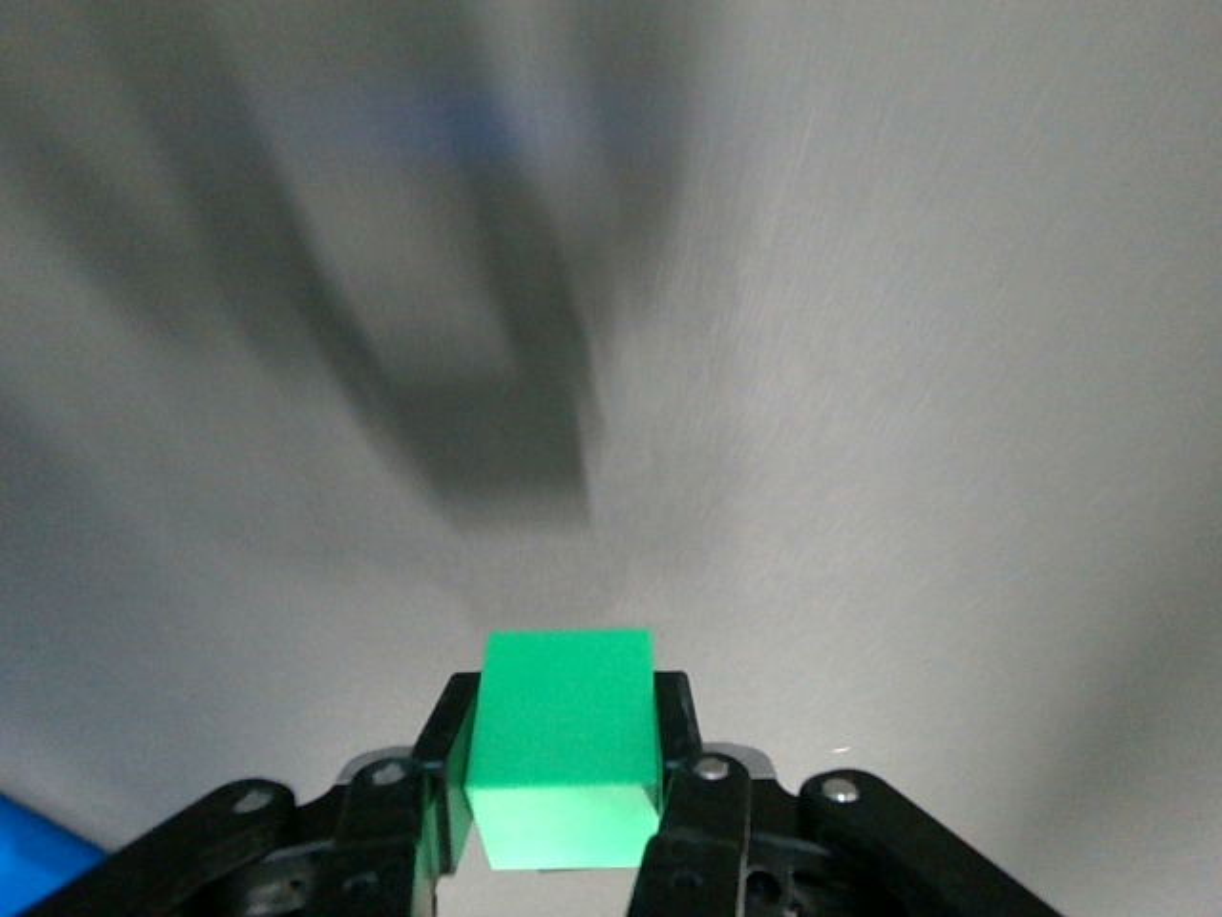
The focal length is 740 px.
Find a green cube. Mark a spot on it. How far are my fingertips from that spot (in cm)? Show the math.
Where the fingertips would meet: pixel (570, 746), depth: about 16.4 cm
Green cube: pixel (566, 765), depth: about 13.1 cm
Forward = object depth - fingertip depth = 13.1 - 16.4 = -3.3 cm
Right of the fingertips: about 0.1 cm
Down from the fingertips: about -0.9 cm
Straight-line distance = sqrt(forward^2 + right^2 + down^2) = sqrt((-3.3)^2 + 0.1^2 + (-0.9)^2) = 3.4 cm
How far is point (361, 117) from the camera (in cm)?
12.4
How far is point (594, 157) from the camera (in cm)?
13.0
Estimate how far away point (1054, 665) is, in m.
0.245
